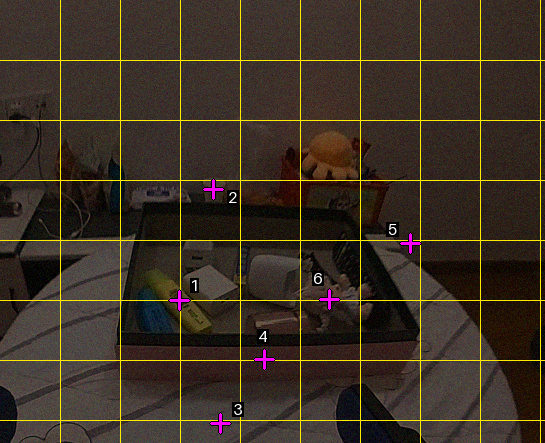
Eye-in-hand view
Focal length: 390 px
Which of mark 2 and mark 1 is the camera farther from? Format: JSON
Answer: {"answer": "mark 2"}
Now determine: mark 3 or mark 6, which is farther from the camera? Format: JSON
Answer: {"answer": "mark 6"}
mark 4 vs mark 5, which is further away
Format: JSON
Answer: {"answer": "mark 5"}
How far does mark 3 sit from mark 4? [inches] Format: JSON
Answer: {"answer_in": 2.7}
